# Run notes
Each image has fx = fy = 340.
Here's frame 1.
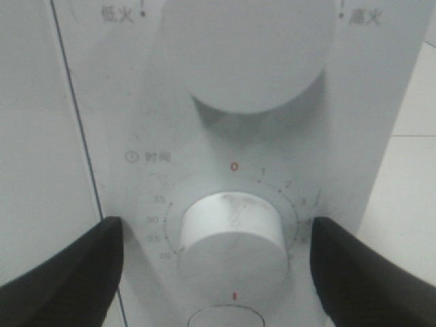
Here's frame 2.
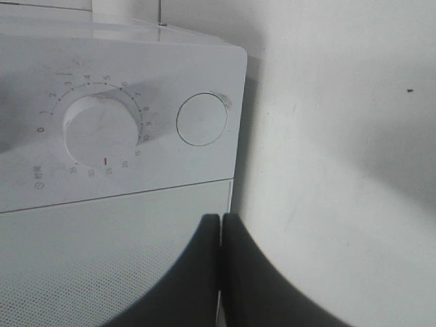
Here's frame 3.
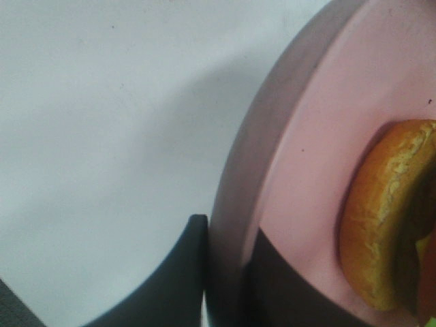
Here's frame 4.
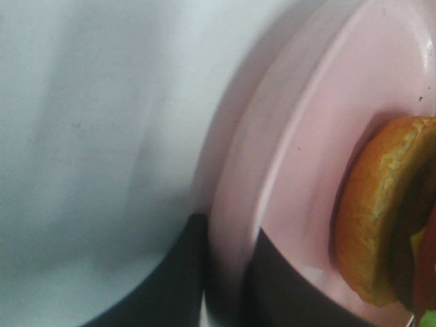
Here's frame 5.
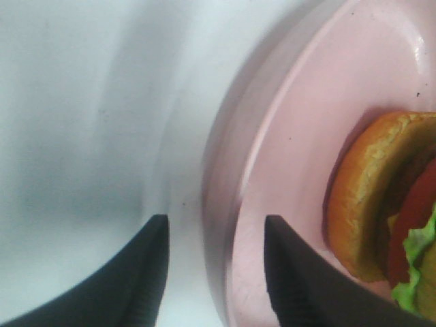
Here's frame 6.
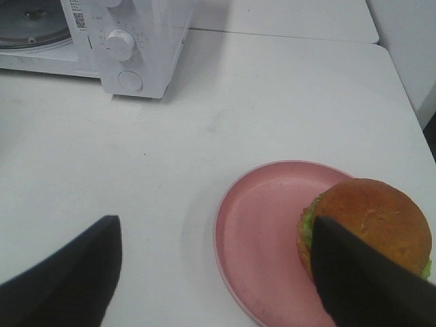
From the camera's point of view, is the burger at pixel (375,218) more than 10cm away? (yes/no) yes
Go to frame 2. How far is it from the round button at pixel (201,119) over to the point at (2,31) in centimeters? 11.3
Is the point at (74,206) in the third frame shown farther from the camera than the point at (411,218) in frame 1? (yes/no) no
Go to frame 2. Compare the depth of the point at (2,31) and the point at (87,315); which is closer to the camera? point at (2,31)
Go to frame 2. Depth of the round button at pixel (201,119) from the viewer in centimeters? 21.7
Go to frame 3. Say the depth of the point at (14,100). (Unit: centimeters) 20.6
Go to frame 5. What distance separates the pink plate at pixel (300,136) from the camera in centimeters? 17.3
